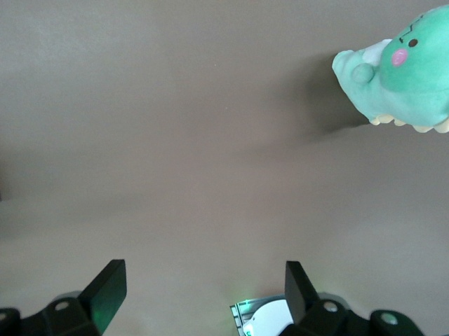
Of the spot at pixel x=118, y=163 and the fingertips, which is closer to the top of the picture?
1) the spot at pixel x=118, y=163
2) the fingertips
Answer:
1)
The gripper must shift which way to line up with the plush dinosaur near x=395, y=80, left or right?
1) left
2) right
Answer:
2)
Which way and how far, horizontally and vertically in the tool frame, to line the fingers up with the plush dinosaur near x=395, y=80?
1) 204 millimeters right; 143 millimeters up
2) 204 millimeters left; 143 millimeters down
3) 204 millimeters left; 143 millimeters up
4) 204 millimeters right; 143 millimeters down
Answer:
1)
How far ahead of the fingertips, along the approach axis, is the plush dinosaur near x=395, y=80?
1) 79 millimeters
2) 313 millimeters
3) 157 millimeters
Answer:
3)
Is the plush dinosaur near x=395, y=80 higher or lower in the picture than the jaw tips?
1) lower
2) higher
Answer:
2)
